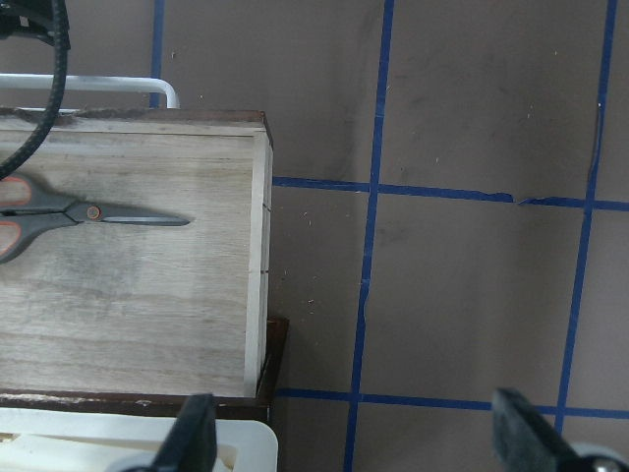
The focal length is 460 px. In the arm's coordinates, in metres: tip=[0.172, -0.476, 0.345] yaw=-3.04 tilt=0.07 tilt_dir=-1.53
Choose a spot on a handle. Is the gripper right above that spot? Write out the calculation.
Handle: pixel (18, 230)
Spot straight below the gripper: (329, 280)
Error right in the picture: about -0.265 m
Error up in the picture: about 0.063 m
Picture right, in the arm's axes = (cos(yaw), sin(yaw)) = (cos(-3.04), sin(-3.04)) = (-0.995, -0.101)
Picture up, in the arm's axes = (-sin(yaw), cos(yaw)) = (0.101, -0.995)
Move = error right * picture right + error up * picture up = -0.265 * (-0.995, -0.101) + 0.063 * (0.101, -0.995) = (0.270, -0.036) m
Goal = tip + move = (0.172, -0.476) + (0.270, -0.036) = (0.442, -0.512) m
Distance to move = sqrt(0.270^2 + (-0.036)^2) = 0.272 m
Lined up (within 0.02 m)? 0.272 >= 0.02, so no
